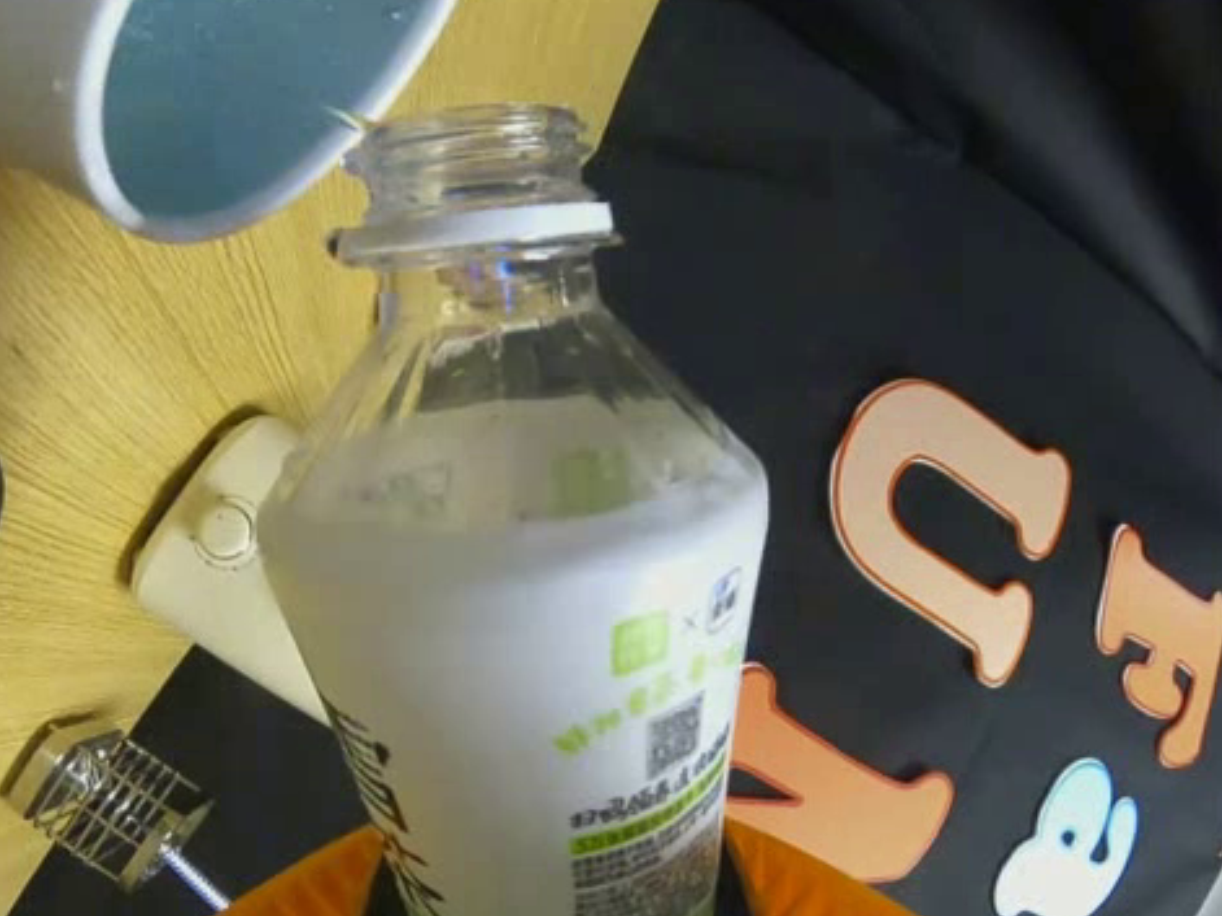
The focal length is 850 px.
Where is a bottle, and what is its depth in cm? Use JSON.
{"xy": [517, 499], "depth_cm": 7.7}
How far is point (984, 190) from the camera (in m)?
0.859
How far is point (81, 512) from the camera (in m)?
0.300
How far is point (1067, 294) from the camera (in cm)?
85.9
